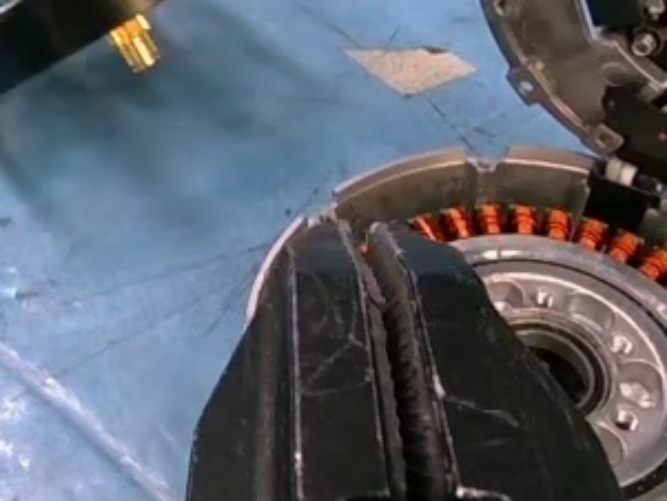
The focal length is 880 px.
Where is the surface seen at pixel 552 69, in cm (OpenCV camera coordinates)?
(3.8, -3.1, 15.4)

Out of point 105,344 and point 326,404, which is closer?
point 326,404

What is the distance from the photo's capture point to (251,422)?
7.0cm

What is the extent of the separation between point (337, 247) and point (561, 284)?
0.07 meters

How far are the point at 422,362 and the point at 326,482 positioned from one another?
0.047 ft

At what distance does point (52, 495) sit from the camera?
0.516 ft

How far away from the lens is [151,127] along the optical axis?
0.23m

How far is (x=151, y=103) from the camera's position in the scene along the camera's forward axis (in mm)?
231

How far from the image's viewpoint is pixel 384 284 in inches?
3.37

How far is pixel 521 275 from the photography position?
0.15 metres

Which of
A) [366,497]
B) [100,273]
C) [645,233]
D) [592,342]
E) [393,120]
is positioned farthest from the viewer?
[393,120]

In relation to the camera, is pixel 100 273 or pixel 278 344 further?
pixel 100 273

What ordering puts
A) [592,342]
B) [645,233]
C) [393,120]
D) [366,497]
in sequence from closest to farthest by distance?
[366,497] → [592,342] → [645,233] → [393,120]

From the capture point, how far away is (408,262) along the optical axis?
0.284 feet

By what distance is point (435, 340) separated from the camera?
0.247ft

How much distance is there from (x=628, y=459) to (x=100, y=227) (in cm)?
12.3

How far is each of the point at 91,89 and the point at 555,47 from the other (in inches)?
5.18

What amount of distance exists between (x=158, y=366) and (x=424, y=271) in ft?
0.34

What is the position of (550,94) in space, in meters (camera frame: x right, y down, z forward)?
(0.038, -0.028, 0.157)

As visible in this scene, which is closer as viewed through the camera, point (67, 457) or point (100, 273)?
point (67, 457)

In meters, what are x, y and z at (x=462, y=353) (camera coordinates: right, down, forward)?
(0.010, 0.008, 0.074)

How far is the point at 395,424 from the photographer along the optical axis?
0.228 ft
